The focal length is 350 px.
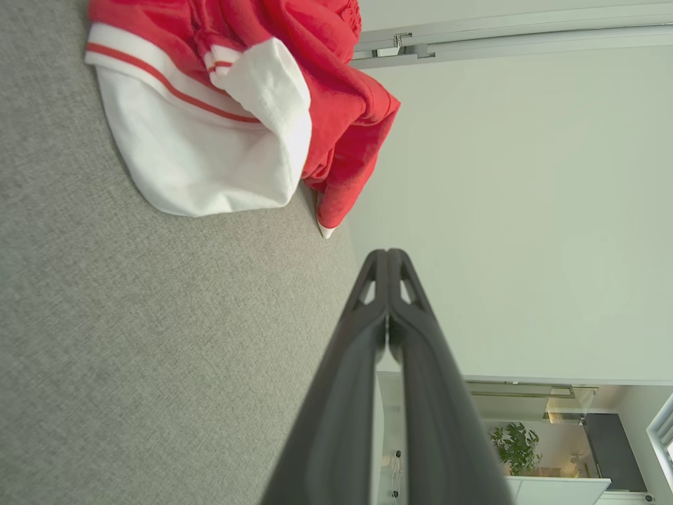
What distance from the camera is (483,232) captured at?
76.7 cm

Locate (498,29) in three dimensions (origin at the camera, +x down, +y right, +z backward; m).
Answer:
(-0.387, 0.280, -0.547)

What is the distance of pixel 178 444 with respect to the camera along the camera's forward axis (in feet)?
0.597

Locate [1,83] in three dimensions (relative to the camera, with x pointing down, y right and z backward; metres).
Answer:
(-0.053, -0.104, -0.109)

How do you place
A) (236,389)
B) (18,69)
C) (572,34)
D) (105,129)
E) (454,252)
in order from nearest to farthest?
1. (18,69)
2. (105,129)
3. (236,389)
4. (572,34)
5. (454,252)

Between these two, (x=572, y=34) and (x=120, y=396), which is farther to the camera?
(x=572, y=34)

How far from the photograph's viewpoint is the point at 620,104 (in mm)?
544

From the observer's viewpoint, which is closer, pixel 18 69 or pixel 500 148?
pixel 18 69

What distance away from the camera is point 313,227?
12.56 inches

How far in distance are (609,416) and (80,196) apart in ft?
13.411

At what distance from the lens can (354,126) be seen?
233 millimetres

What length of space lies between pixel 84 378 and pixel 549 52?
2.423 feet

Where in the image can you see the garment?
(234, 105)

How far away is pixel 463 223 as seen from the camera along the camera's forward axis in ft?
2.518

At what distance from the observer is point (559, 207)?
679mm

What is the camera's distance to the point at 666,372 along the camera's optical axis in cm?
83.2

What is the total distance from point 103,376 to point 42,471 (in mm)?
37

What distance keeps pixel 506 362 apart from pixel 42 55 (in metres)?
1.102
